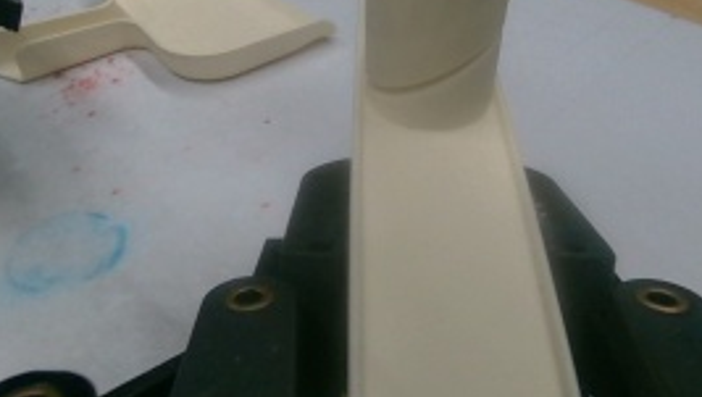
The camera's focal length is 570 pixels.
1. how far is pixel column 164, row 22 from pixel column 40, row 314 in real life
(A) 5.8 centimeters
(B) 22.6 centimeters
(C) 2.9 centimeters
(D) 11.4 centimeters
(B)
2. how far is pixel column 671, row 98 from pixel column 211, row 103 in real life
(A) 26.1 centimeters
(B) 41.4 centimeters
(A)
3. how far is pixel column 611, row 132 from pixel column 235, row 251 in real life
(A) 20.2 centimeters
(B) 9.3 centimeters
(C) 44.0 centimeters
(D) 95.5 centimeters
(A)
